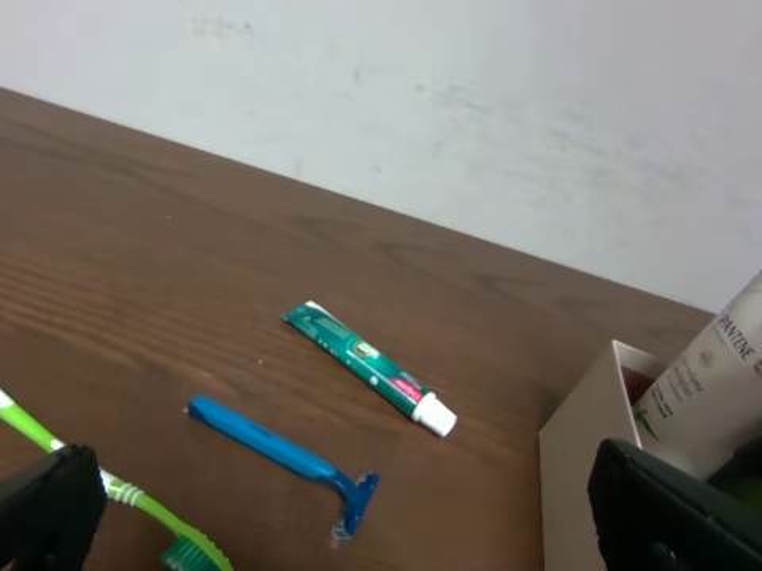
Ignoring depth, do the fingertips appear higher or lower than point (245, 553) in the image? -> In the image, the fingertips appear higher than point (245, 553).
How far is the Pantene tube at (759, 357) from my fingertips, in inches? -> Around 9.5 inches to the Pantene tube at (759, 357).
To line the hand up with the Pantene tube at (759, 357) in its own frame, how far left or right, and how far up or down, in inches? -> Go 7.7 inches right and 2.4 inches down.
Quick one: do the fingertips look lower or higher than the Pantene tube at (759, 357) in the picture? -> In the picture, the fingertips appear lower than the Pantene tube at (759, 357).
